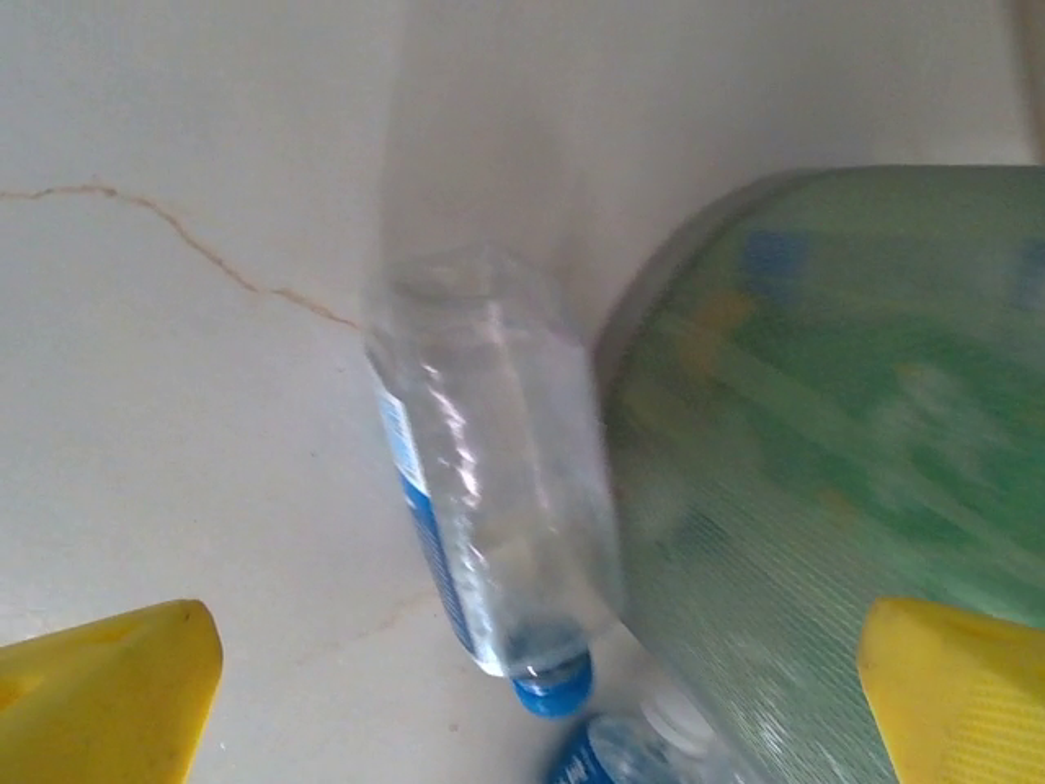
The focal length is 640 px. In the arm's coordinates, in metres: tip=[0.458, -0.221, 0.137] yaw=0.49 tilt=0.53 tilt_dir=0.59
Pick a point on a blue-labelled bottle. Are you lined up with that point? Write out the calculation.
Blue-labelled bottle: at (480, 363)
Spot straight below the gripper: (331, 382)
Gap right in the image ~ 0.025 m
Gap up in the image ~ 0.016 m
Image right, in the arm's axes = (cos(yaw), sin(yaw)) = (cos(0.49), sin(0.49)) = (0.882, 0.471)
Image up, in the arm's axes = (-sin(yaw), cos(yaw)) = (-0.471, 0.882)
Move = gap right * image right + gap up * image up = 0.025 * (0.882, 0.471) + 0.016 * (-0.471, 0.882) = (0.015, 0.026) m
Target = tip + move = (0.458, -0.221) + (0.015, 0.026) = (0.473, -0.195) m
Distance to move = sqrt(0.015**2 + 0.026**2) = 0.030 m
Lined up (within 0.02 m)? 0.030 >= 0.02, so no
